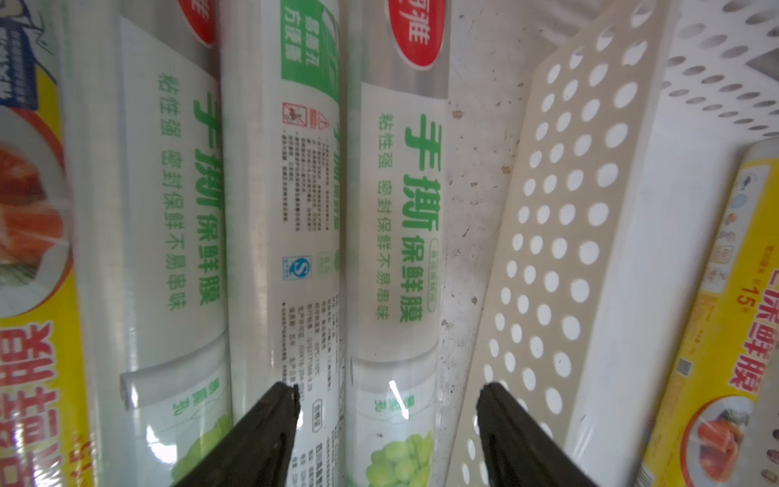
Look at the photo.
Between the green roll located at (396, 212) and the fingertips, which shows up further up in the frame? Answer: the green roll located at (396, 212)
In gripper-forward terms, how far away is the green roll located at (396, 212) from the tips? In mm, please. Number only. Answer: 44
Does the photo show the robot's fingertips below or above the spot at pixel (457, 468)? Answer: above
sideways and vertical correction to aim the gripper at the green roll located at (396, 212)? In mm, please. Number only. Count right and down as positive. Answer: 3, -47
